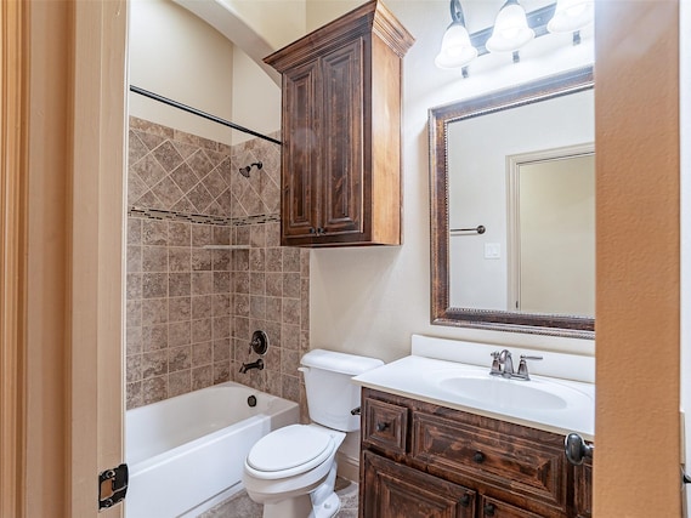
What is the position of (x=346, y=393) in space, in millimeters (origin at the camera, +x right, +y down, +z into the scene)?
(6, 696, 1963)

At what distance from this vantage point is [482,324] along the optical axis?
1718 mm

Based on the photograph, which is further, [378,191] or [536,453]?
[378,191]

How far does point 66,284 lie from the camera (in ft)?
1.74

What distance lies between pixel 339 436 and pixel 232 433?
0.62m

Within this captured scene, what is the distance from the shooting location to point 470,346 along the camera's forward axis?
172 cm

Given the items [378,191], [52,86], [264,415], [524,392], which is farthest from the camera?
[264,415]

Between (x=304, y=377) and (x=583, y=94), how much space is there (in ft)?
6.38

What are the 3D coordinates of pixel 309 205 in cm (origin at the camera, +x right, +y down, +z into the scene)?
(-18, -27, 192)

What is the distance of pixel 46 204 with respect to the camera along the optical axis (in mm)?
519

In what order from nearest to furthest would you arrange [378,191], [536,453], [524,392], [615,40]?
1. [615,40]
2. [536,453]
3. [524,392]
4. [378,191]

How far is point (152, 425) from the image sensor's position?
8.07ft

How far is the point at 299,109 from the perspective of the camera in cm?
196

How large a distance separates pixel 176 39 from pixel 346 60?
64.0 inches

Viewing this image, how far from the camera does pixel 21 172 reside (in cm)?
51

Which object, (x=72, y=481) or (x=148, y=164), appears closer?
(x=72, y=481)

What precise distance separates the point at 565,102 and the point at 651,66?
142cm

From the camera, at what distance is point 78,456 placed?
0.54 metres

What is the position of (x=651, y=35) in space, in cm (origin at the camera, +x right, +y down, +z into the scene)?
(26, -19, 33)

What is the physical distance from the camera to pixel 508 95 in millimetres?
1650

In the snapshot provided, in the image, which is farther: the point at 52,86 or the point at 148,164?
the point at 148,164

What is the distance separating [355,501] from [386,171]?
68.0 inches

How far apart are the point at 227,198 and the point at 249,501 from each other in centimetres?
204
